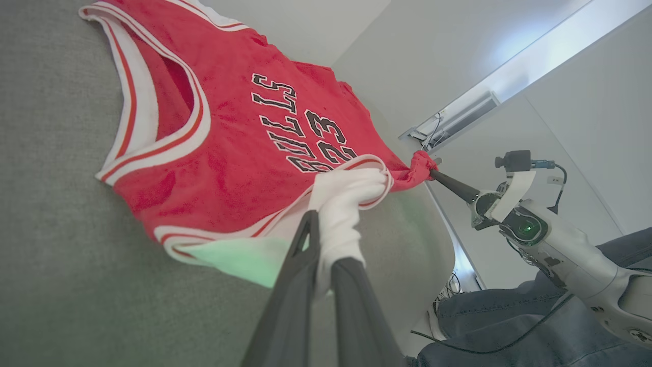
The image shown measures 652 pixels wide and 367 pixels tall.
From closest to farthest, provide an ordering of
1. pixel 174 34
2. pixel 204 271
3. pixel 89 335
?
pixel 89 335
pixel 204 271
pixel 174 34

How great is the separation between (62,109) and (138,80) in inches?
2.36

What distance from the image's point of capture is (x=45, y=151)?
0.429 feet

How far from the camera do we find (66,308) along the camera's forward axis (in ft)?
0.373

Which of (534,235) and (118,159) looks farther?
(534,235)

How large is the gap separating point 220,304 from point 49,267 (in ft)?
0.297

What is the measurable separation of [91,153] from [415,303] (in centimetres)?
35.8

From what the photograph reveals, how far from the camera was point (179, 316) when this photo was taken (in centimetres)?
14.5

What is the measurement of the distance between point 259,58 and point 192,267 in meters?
0.288

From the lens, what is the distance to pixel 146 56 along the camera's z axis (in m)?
0.210

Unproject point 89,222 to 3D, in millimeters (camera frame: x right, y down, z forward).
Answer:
(-127, 25, 132)

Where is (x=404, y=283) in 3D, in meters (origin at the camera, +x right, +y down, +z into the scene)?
(0.105, 0.138, 0.322)

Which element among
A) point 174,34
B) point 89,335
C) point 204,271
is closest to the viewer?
point 89,335

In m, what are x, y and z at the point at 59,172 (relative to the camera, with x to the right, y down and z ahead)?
(-0.145, -0.002, 0.131)

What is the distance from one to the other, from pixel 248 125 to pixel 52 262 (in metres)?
0.182

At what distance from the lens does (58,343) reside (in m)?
0.107

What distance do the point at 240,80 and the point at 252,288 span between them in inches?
8.92

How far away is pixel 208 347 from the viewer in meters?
0.149

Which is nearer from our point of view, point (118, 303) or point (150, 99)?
point (118, 303)

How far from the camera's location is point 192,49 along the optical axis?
260mm

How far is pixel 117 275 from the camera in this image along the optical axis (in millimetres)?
132

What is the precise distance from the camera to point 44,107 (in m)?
0.140

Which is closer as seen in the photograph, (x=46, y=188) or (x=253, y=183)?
(x=46, y=188)
